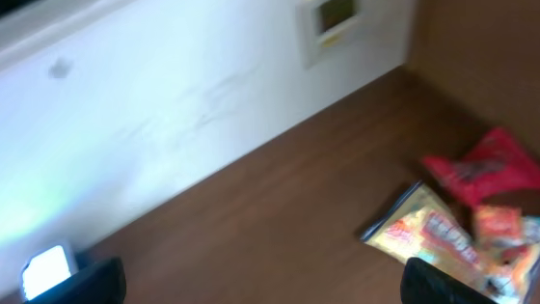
[INFO] the spot at [165, 288] distance from viewpoint: 54 cm
[INFO] the spot at [21, 228] range from camera: 52 cm
[INFO] farther from viewpoint the spot at [187, 52] vs the spot at [258, 86]: The spot at [258, 86]
[INFO] distance from camera to the spot at [461, 101]: 64 cm
